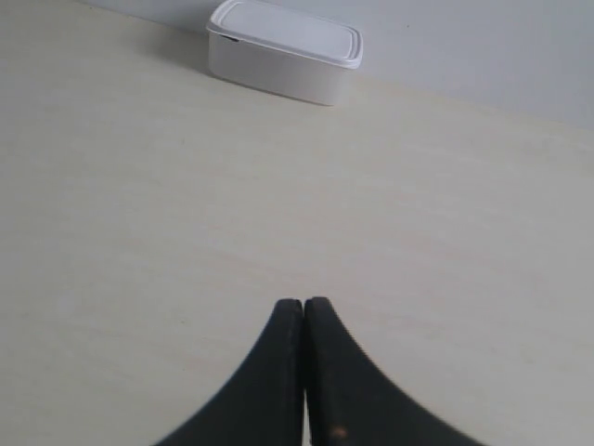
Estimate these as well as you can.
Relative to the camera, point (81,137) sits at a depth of 42 centimeters.
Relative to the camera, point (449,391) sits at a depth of 30 centimeters.
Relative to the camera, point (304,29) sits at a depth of 58 centimeters.
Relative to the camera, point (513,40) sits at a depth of 61 centimeters.
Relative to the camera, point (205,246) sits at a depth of 35 centimeters.
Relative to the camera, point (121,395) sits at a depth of 25 centimeters.
